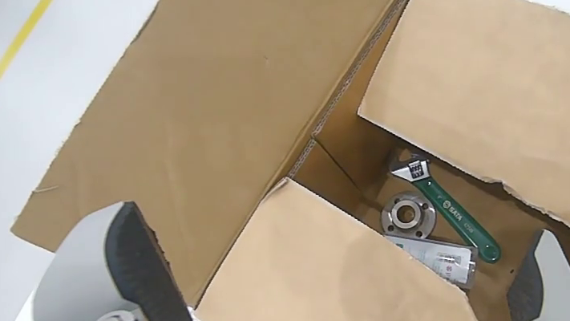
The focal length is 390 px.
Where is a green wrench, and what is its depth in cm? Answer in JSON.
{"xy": [413, 168], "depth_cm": 40.5}
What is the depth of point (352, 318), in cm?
23.7
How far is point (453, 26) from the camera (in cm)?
27.4
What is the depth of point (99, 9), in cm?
160.9
